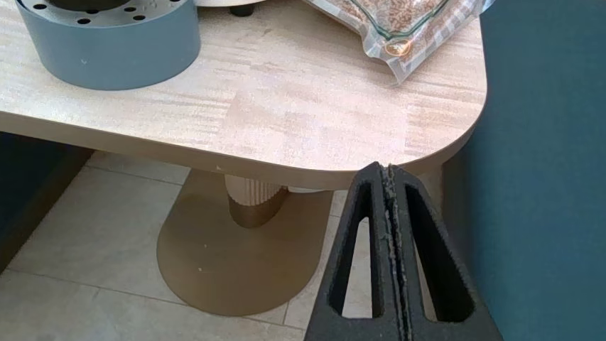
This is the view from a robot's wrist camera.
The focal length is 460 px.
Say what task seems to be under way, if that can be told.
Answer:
Unclear; nothing is being held
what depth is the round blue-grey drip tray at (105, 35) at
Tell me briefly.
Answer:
I'd say 320mm.
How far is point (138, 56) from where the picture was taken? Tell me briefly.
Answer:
Around 338mm.
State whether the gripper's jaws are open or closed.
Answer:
Closed
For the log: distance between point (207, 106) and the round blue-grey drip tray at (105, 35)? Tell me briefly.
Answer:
Around 78mm.
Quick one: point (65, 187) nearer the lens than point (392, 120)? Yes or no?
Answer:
no
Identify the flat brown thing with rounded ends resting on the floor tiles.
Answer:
It is the base of the table's pedestal leg.
